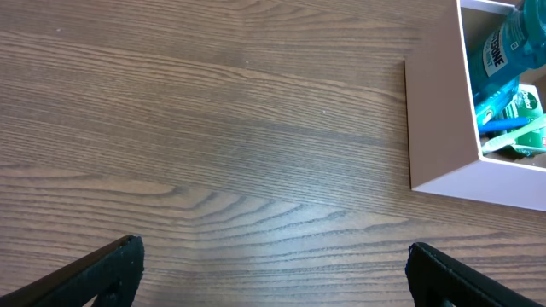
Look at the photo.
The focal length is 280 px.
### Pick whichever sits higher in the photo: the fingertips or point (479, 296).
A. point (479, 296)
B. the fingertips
B

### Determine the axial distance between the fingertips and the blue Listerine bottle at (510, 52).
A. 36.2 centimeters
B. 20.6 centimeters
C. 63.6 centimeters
B

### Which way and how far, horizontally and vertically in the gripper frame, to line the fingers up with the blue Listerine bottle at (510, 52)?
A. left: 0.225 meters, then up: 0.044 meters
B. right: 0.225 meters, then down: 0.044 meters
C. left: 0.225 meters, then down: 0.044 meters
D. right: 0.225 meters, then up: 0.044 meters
D

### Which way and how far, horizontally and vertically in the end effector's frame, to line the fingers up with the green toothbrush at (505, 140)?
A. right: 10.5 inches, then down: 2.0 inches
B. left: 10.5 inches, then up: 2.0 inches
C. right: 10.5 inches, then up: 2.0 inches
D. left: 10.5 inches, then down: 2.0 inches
A

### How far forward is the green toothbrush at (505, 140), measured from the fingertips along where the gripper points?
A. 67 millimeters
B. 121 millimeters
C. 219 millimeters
C

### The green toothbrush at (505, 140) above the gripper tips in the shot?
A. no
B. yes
B

